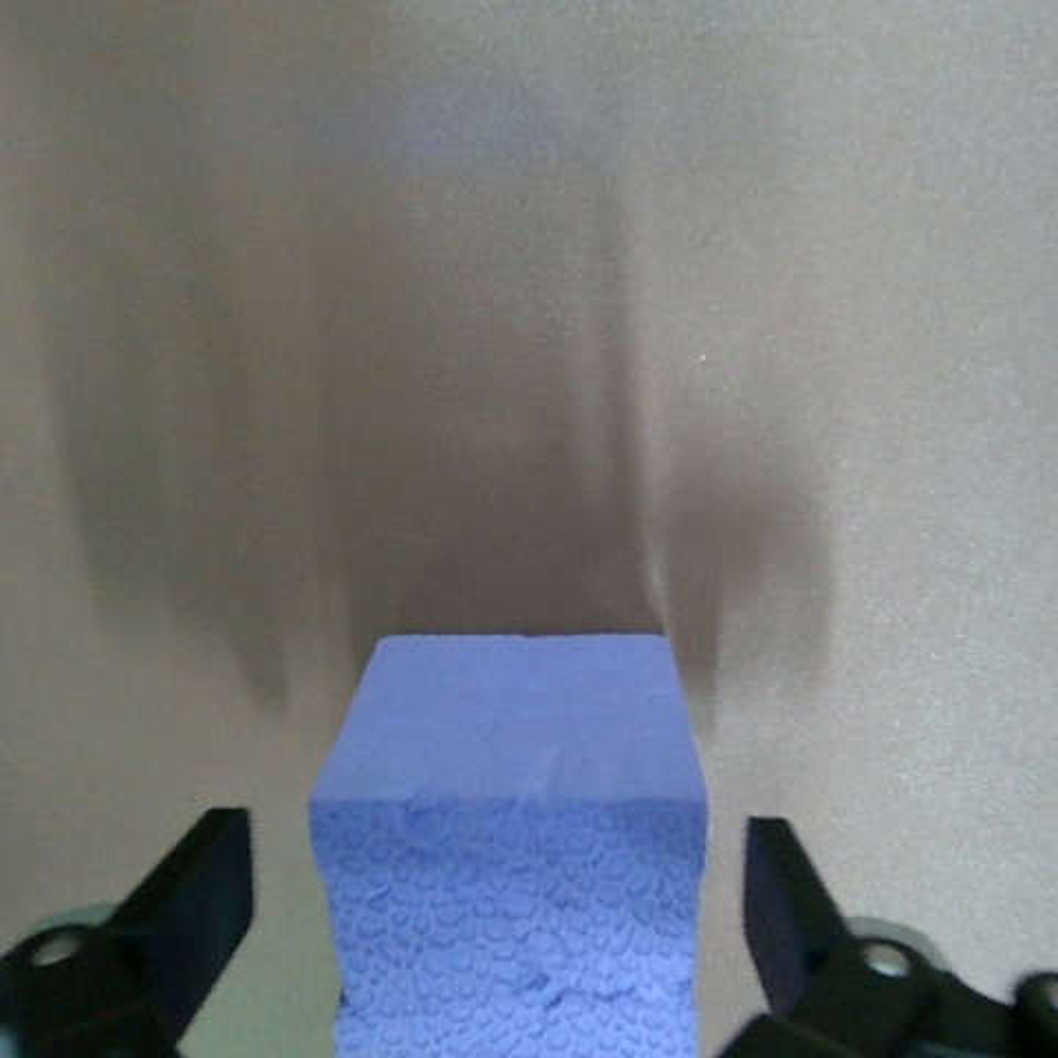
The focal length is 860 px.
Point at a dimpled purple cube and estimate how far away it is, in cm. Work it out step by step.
Location: (510, 882)
Edges: (314, 846), (704, 846)
Span in the image = 704 - 314 = 390 px
Physical span ≈ 5.5 cm
Distance = focal length × physical span / span in the image = 860 × 5.5 / 390 = 12.1 cm
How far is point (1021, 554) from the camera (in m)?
0.159
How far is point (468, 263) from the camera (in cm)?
16.3
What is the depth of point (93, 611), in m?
0.198
